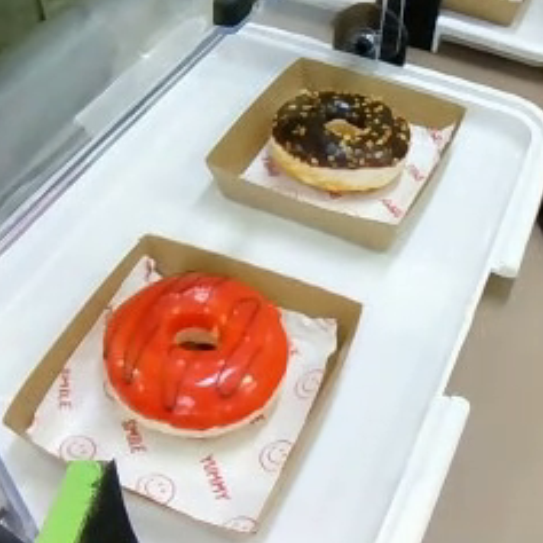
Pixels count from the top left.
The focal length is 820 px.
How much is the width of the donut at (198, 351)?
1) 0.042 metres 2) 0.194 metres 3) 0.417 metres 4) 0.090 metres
4
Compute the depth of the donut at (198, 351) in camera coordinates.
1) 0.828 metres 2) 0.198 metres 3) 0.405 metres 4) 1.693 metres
3
